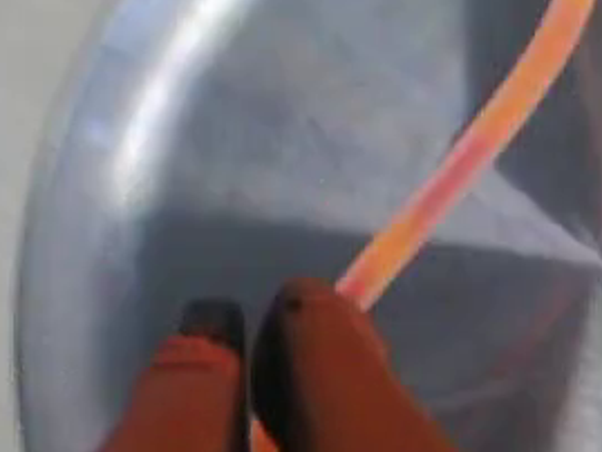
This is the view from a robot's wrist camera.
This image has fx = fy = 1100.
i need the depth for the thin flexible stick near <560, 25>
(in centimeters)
25.2 centimeters.

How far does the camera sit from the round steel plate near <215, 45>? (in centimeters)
27.0 centimeters.

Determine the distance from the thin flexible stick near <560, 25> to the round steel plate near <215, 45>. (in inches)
3.3 inches.

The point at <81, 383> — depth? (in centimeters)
26.2 centimeters.

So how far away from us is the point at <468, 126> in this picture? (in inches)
10.0 inches.

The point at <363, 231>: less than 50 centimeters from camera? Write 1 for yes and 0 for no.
1

